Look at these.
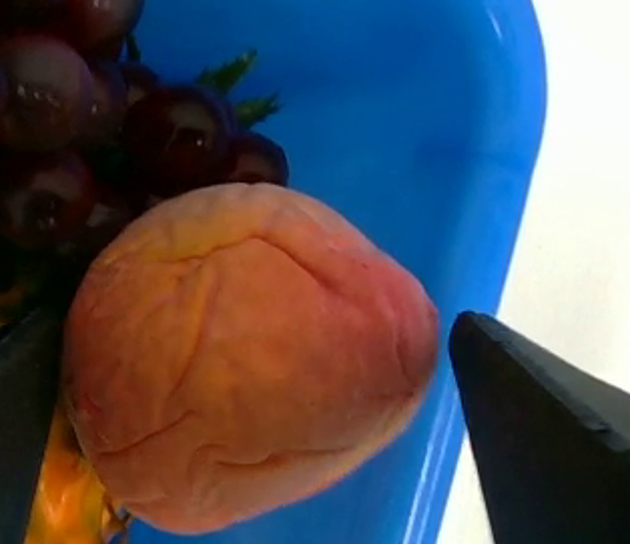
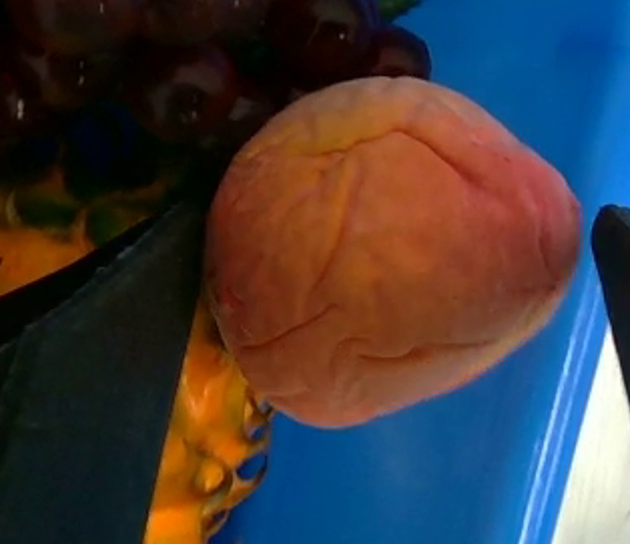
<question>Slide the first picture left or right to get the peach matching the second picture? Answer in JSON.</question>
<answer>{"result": "right"}</answer>
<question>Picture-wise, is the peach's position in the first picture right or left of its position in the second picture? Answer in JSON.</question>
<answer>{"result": "left"}</answer>
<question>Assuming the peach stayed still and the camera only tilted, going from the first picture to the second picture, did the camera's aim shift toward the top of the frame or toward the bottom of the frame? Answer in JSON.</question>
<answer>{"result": "toward the bottom of the frame"}</answer>
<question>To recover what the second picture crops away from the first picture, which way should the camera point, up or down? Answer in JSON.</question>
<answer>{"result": "up"}</answer>
